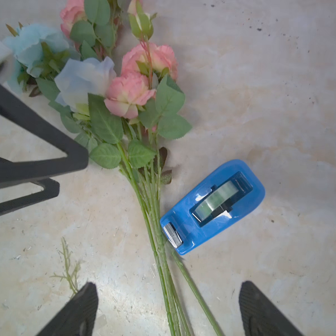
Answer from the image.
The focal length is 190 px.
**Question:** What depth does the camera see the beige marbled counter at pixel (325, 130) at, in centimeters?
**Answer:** 22.9 cm

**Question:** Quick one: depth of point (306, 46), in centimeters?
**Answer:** 25.1 cm

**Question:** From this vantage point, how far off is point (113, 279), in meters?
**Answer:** 0.248 m

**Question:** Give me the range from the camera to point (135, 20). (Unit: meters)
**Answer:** 0.234 m

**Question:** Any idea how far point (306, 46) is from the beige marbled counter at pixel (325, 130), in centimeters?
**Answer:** 10.9 cm

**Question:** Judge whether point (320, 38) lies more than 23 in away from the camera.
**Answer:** No

